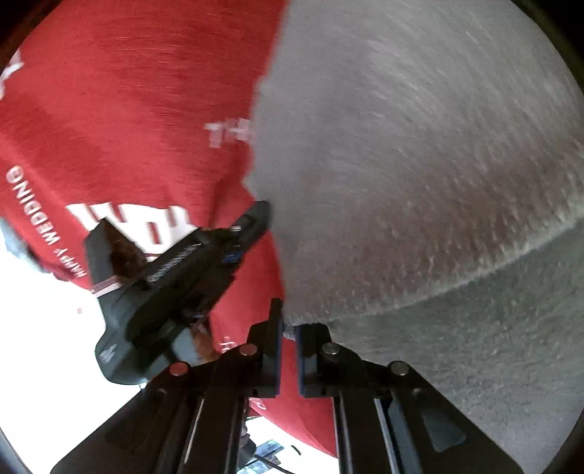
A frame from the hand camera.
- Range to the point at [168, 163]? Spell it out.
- Two hundred thirty-three millimetres
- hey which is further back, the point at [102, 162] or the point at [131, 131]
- The point at [102, 162]
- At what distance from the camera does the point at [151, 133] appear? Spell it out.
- One hundred eighty-seven millimetres
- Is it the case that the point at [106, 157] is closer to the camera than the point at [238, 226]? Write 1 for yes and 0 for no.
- 0
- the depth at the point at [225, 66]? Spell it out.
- One hundred fifty-nine millimetres
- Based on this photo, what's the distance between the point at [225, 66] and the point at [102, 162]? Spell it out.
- Two hundred five millimetres
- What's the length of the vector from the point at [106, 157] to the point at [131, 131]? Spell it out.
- Seventy-six millimetres
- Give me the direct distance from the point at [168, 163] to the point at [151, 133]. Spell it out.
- Fifty-one millimetres
